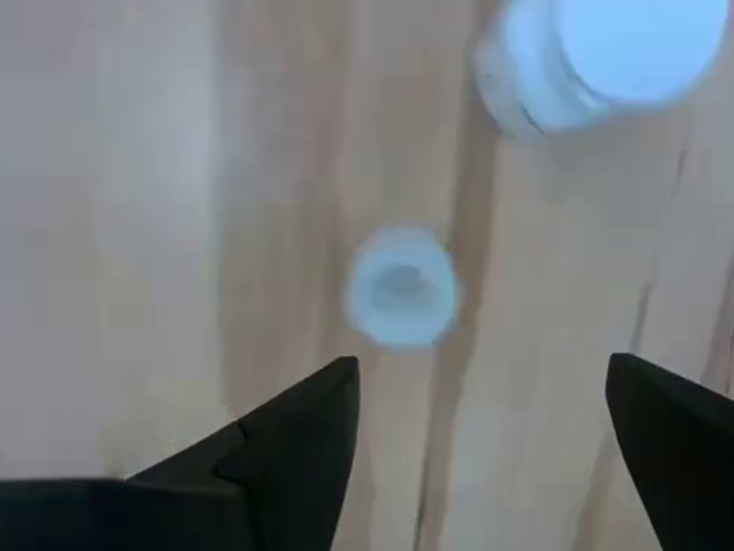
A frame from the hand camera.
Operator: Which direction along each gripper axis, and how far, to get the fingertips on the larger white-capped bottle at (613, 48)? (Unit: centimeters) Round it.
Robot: 3 centimeters to the right, 7 centimeters up, 3 centimeters forward
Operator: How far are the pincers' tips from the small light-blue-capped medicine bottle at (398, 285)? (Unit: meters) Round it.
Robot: 0.05 meters
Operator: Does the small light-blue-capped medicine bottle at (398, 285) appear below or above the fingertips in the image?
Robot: above
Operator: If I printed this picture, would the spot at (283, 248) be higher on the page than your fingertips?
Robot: yep
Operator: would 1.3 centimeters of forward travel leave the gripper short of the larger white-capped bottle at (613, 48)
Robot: yep
